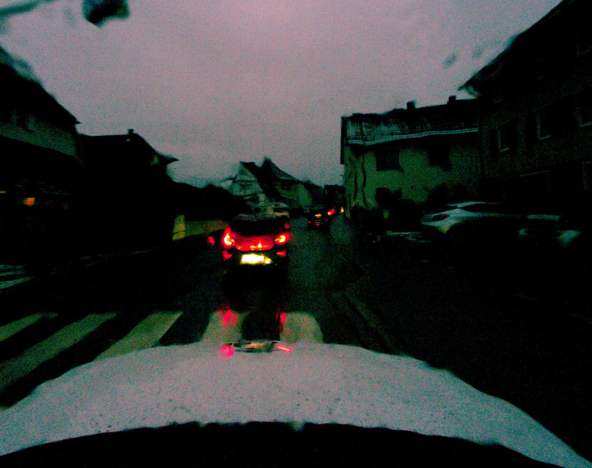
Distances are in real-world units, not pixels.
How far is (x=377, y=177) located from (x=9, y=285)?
2272 cm

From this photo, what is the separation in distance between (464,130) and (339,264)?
62.4 feet

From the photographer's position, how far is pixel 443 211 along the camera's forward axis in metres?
12.3

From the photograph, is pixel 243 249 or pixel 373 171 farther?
pixel 373 171

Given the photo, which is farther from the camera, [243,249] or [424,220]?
[424,220]

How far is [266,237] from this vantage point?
7.89 metres

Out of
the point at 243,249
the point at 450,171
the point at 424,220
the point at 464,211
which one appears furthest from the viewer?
the point at 450,171

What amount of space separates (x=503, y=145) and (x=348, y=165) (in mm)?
12492

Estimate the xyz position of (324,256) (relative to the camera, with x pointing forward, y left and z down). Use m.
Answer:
(11.52, -0.84, 0.71)

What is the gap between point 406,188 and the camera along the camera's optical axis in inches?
1001

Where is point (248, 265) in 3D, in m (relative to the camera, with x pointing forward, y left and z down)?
(7.79, 1.09, 0.69)

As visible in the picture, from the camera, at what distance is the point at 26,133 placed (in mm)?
15122

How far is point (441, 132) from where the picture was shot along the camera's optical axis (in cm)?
2475

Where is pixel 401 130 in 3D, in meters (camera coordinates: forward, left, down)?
(25.84, -7.36, -7.32)

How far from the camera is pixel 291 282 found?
7688 millimetres

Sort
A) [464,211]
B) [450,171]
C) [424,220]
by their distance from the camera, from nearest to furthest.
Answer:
[464,211]
[424,220]
[450,171]

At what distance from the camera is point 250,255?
7.79 meters

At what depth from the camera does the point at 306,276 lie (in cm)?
819

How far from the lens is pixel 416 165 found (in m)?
25.2

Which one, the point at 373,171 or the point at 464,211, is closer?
the point at 464,211

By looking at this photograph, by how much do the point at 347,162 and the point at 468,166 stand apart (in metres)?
9.15

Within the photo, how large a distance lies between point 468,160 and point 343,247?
1516cm

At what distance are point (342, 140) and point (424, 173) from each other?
9.00 metres
